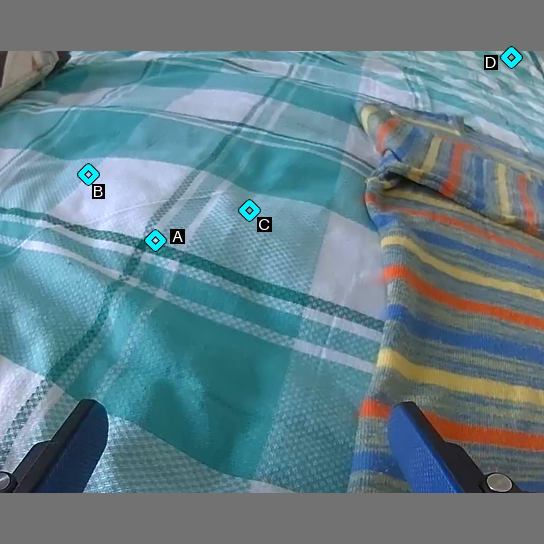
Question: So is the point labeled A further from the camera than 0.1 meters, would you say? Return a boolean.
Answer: true

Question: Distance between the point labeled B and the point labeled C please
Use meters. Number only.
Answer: 0.121

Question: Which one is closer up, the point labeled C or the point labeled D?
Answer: point labeled C

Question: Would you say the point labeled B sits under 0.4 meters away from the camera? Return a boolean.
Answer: true

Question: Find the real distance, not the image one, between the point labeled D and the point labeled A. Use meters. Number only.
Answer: 1.528

